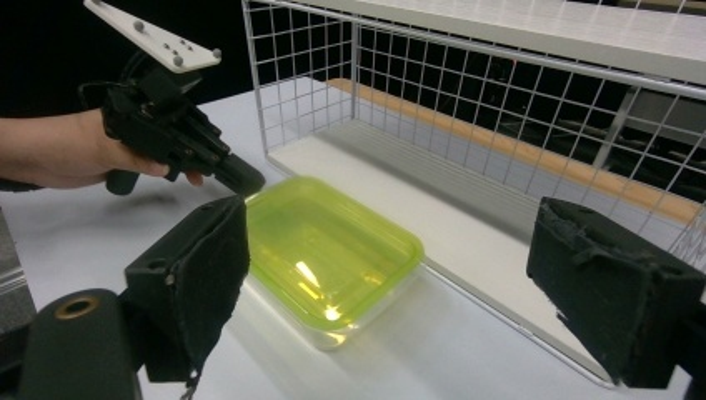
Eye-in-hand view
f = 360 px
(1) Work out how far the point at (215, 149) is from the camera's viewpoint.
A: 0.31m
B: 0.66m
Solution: A
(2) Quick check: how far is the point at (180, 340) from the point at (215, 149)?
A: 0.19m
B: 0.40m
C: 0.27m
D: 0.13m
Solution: C
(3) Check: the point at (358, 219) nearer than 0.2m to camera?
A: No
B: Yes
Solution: A
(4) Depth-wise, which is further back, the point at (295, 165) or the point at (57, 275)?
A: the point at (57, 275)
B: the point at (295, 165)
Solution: B
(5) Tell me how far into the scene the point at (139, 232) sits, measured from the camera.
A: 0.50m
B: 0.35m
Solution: B
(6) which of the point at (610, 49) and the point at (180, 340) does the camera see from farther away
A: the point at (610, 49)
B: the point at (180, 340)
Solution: A
